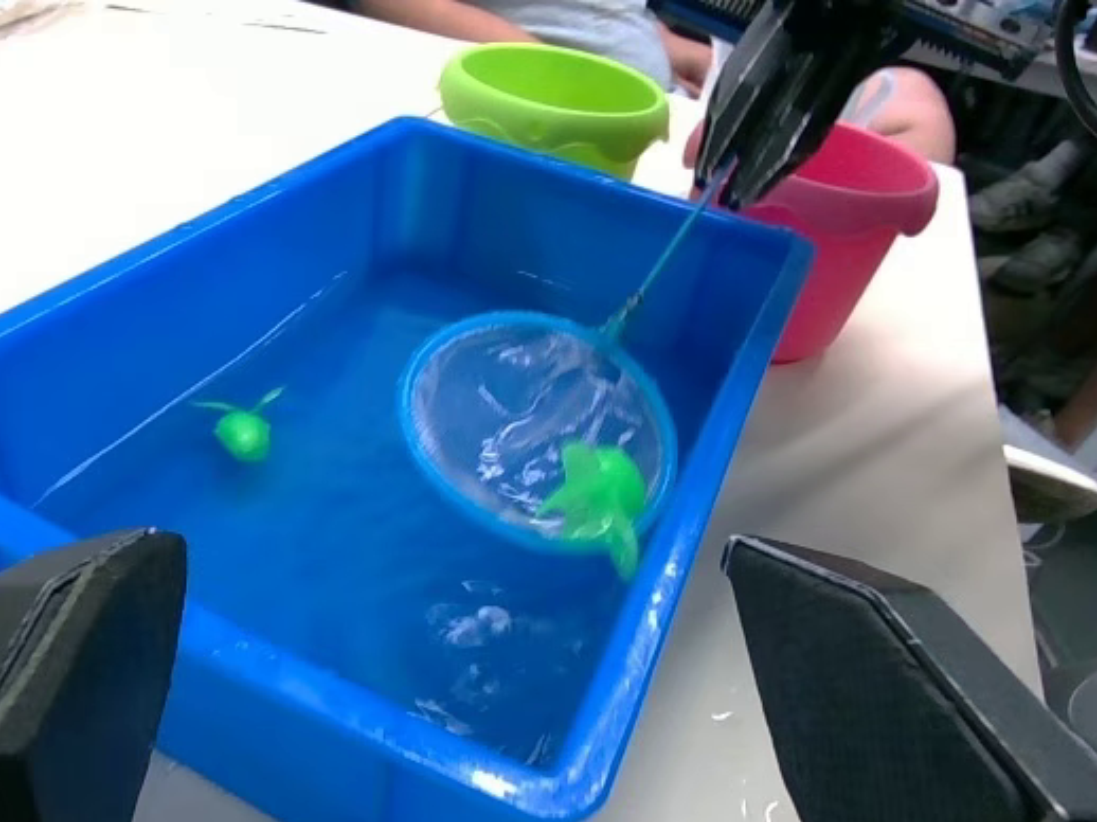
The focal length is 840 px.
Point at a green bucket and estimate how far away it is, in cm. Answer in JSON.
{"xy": [606, 96], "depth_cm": 45.5}
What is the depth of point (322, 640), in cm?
23.9
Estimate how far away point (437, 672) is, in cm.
23.5
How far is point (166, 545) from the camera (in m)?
0.091
